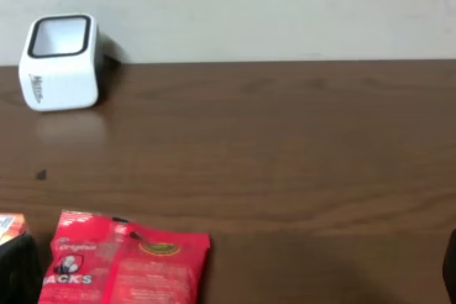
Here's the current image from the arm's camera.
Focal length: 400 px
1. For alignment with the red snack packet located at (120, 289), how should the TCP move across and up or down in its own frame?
Left by 6.9 cm / down by 11.6 cm.
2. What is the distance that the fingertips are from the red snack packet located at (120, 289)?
16.9 cm.
